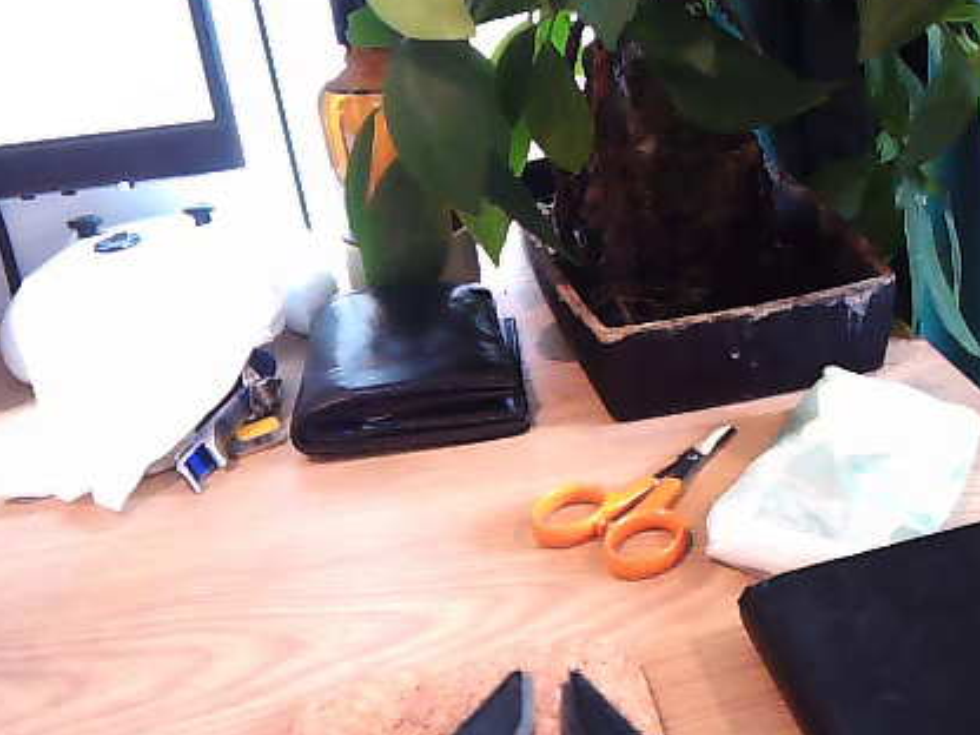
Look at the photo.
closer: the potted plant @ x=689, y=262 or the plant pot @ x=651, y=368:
plant pot
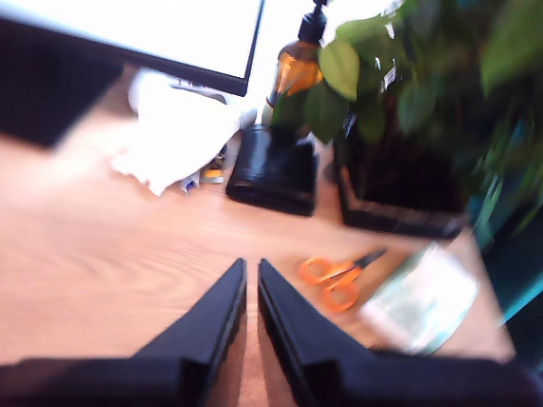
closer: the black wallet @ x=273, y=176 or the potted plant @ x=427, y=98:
potted plant
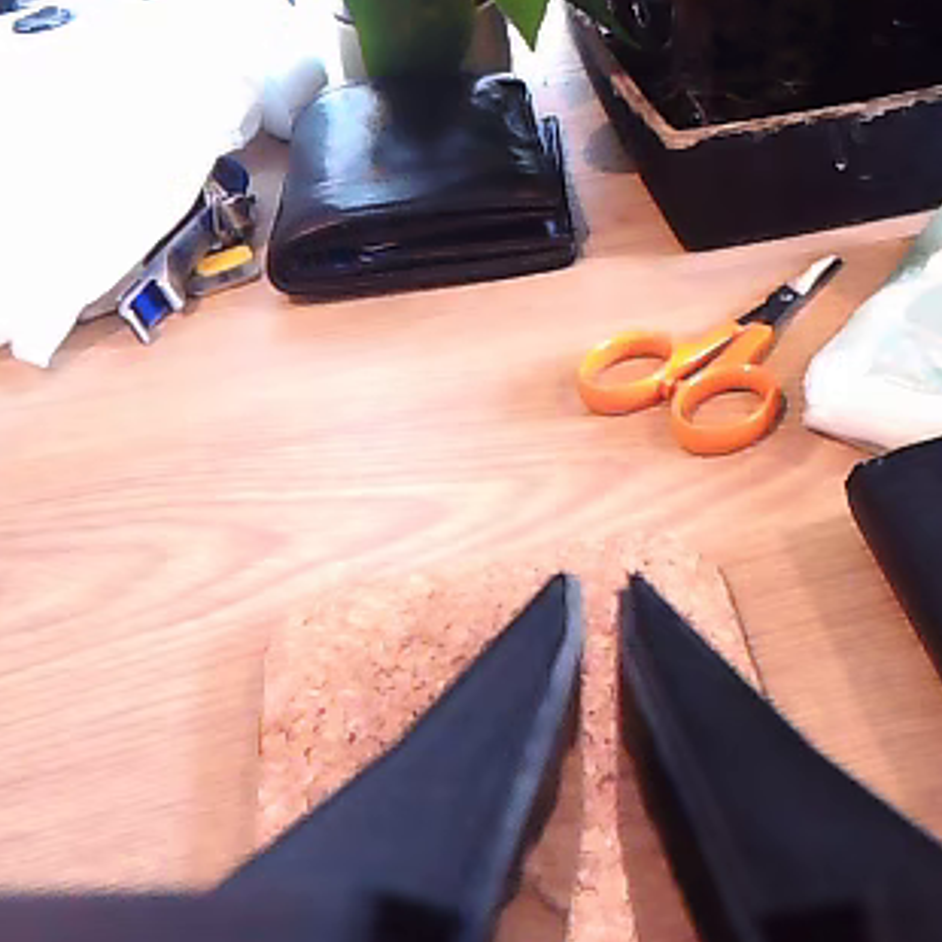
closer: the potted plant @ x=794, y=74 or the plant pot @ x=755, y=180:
plant pot
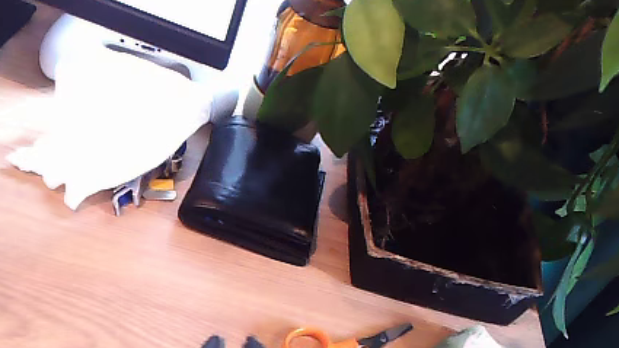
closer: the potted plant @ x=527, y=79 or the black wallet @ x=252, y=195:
potted plant
